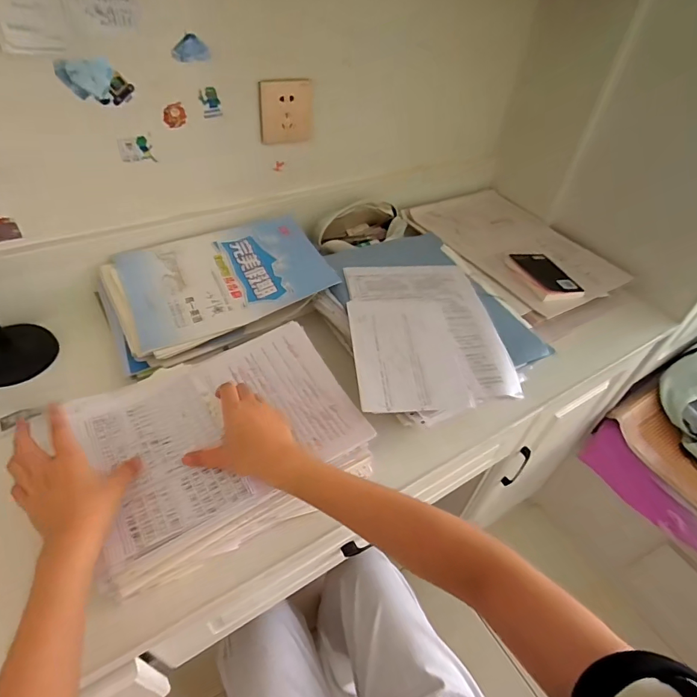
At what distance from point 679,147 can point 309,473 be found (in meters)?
0.996

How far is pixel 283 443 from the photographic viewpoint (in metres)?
0.428

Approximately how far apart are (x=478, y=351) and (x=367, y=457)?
0.202 m

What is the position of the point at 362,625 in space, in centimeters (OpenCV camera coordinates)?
(2.0, 40.6, 62.9)

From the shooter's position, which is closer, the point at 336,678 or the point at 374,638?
the point at 374,638

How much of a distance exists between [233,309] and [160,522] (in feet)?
1.023

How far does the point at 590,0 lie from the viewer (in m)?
0.764

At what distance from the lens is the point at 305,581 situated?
1.811 ft

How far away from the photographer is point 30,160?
0.561 metres

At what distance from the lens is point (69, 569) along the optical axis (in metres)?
0.327

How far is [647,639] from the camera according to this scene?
1064 mm

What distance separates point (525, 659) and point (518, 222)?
33.58 inches

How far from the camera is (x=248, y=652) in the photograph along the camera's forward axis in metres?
0.608

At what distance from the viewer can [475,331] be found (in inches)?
23.68

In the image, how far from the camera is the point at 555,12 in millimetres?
831

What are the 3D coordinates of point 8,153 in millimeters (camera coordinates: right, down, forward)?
(-415, -237, 545)

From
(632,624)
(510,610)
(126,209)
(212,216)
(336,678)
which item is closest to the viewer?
(510,610)

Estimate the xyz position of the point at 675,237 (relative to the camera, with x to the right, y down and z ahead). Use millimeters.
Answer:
(659, -223, 873)

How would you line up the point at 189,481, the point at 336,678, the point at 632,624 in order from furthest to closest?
1. the point at 632,624
2. the point at 336,678
3. the point at 189,481

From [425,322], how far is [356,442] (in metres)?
0.202

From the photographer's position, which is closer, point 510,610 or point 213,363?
point 510,610

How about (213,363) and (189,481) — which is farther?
(213,363)

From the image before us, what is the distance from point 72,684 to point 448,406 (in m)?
0.412
